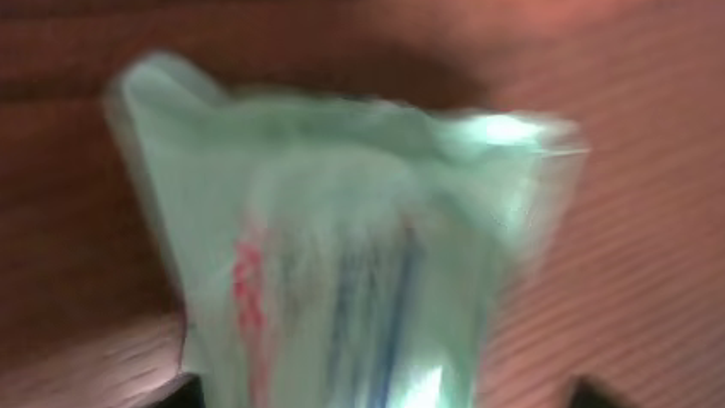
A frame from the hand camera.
**Before approaching the packet at (341,242), how far must I move horizontally and vertically to be lined up?**
Left: 7 millimetres and up: 14 millimetres.

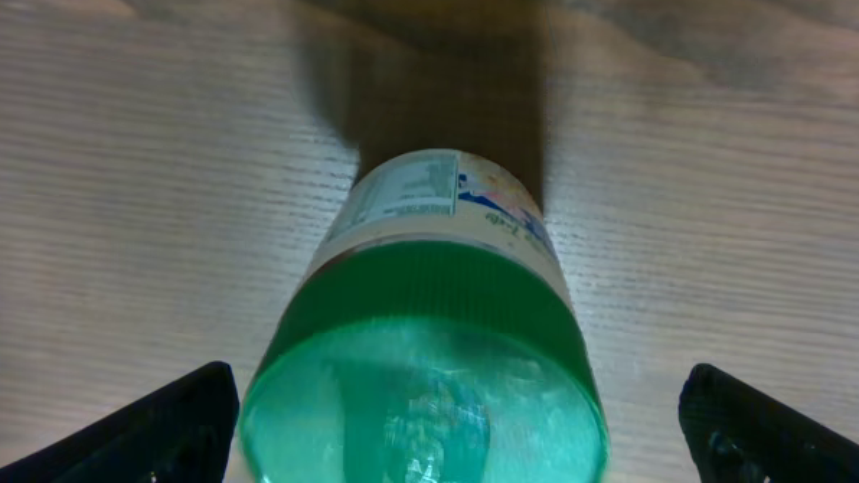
**Before approaching the green-capped bottle at (440,238), how far must I move horizontally and vertically to be lined up?**
Left: 2 millimetres and up: 32 millimetres.

